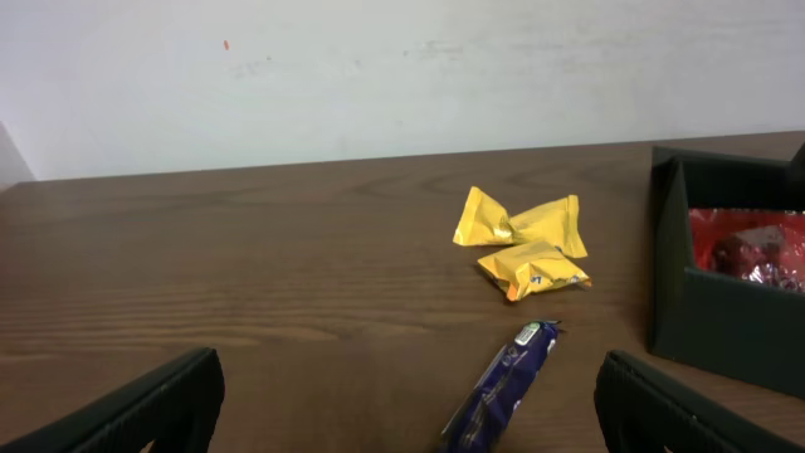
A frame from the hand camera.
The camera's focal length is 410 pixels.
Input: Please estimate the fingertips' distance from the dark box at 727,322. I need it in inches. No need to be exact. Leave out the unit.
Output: 10
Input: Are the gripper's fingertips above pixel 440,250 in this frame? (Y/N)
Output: N
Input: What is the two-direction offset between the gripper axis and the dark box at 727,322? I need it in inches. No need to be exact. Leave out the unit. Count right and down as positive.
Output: [8, 3]
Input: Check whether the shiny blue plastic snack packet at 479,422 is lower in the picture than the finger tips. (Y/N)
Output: Y
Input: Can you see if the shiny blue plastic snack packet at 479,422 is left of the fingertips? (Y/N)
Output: N
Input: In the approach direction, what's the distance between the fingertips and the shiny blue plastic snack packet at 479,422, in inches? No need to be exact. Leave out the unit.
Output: 3
